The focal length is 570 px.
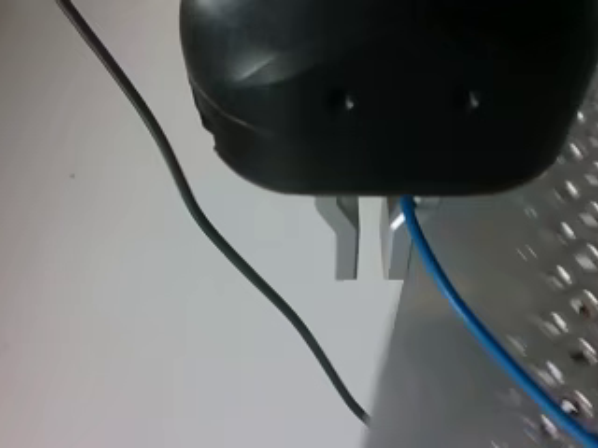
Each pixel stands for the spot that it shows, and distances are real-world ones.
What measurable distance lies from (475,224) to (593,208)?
4.8cm

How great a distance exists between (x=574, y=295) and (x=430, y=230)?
63mm

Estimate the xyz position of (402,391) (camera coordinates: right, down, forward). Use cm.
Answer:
(4.0, 6.5, 21.8)

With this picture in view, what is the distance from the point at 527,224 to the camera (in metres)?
0.235

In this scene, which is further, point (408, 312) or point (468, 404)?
point (408, 312)

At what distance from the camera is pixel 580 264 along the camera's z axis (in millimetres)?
222

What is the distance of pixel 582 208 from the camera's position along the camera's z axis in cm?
23.2

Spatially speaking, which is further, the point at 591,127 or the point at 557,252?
the point at 591,127

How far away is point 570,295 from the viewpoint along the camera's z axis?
217 millimetres

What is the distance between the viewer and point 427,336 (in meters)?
0.225

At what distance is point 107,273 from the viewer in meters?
0.954

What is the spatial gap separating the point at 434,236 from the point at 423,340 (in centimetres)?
4.7

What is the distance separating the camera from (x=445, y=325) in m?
0.225

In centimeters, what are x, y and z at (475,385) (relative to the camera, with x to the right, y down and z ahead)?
(6.7, 6.1, 21.1)

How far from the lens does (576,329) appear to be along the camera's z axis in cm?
21.0

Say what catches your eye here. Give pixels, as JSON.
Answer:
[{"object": "blue cable", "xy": [477, 327]}, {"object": "black wire", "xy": [202, 219]}]

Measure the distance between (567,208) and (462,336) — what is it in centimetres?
7.1
